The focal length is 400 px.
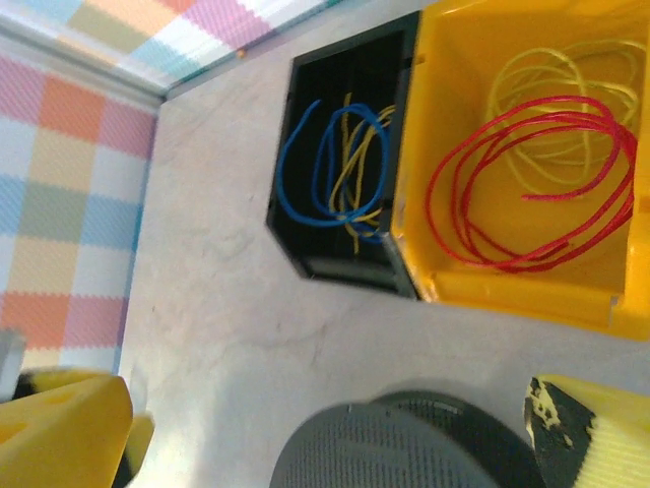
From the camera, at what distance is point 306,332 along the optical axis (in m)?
0.381

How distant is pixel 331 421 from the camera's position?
26.1cm

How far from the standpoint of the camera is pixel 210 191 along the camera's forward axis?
0.542m

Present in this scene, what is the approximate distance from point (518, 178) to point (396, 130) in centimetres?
8.6

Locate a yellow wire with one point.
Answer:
[548,71]

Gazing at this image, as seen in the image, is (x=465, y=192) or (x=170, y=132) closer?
(x=465, y=192)

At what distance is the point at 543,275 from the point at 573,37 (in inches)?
5.35

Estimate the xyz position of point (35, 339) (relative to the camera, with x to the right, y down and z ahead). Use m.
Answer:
(-0.455, 0.149, 0.631)

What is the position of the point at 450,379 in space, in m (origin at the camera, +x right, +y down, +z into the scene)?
(0.091, 0.094, 0.279)

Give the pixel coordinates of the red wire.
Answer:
[431, 198]

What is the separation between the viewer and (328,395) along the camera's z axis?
0.352 meters

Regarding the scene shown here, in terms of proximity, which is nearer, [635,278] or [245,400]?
[635,278]

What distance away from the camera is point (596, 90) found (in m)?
0.227

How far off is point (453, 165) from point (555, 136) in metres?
0.061

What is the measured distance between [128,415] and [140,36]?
0.625m

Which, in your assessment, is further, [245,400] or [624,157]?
[245,400]

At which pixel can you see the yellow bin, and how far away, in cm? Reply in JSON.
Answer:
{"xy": [528, 295], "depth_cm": 21.5}

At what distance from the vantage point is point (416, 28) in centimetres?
24.5

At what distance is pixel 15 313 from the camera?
2.009 feet

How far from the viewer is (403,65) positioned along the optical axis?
0.813ft
